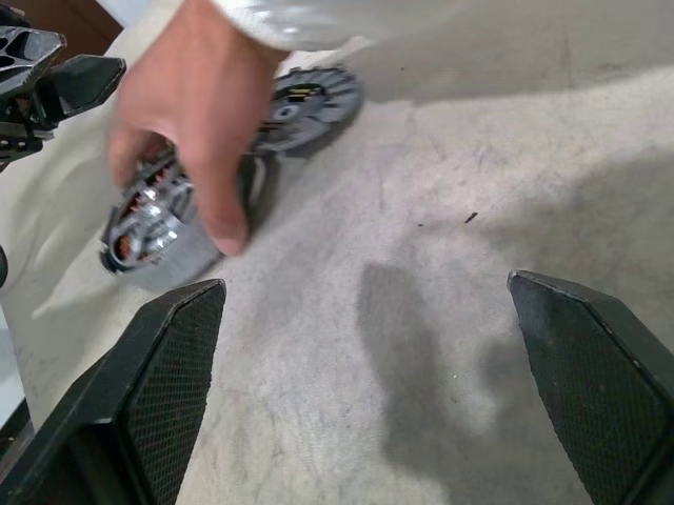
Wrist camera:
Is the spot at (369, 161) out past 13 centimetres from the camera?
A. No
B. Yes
B
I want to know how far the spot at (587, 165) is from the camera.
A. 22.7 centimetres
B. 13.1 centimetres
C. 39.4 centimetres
B
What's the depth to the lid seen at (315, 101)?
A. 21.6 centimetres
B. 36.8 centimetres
A
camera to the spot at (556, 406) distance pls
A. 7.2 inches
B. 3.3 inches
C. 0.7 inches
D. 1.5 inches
B
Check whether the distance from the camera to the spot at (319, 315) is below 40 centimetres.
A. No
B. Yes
B
